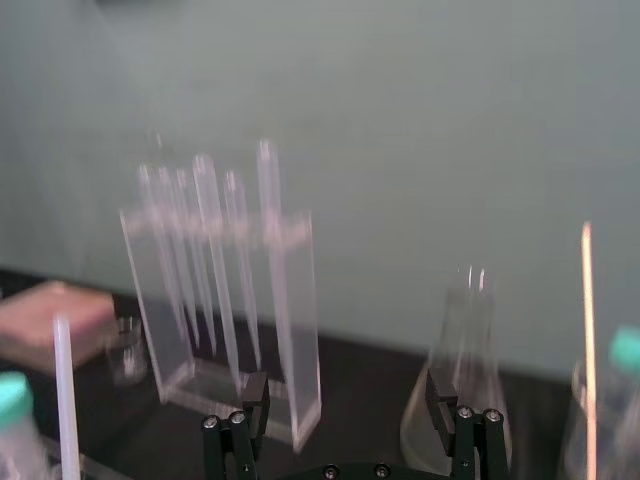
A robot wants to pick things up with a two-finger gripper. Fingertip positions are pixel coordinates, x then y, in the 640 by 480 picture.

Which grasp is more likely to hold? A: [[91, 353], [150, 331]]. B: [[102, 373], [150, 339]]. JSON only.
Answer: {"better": "B", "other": "slips"}

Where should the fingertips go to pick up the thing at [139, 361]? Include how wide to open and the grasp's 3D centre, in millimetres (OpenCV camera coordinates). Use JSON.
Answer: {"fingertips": [[98, 366], [156, 346]], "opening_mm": 58, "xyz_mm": [-212, 120, 424]}

